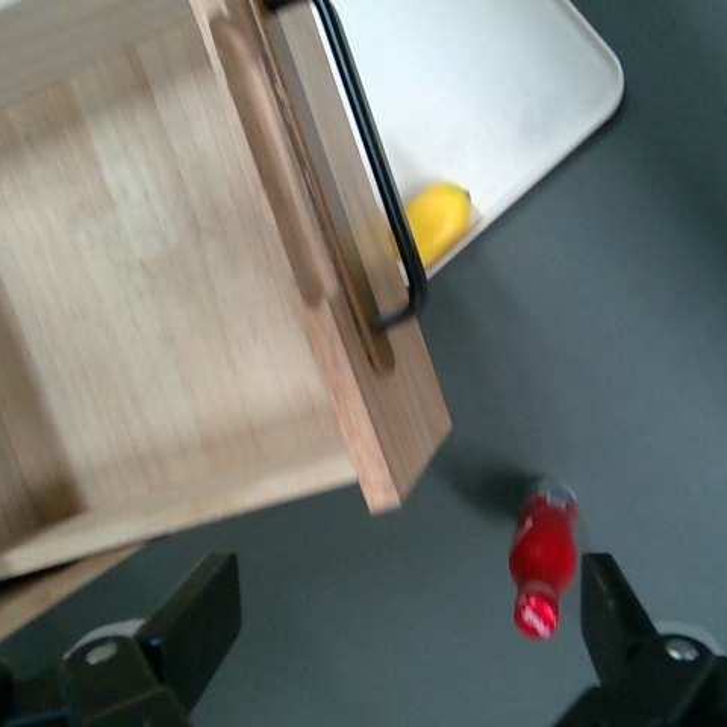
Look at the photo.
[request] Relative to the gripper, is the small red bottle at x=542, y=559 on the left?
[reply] No.
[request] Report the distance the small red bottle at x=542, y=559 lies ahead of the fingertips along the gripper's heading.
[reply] 25.2cm.
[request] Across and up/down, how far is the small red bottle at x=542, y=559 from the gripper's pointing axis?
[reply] Right: 8.2cm, down: 12.1cm.
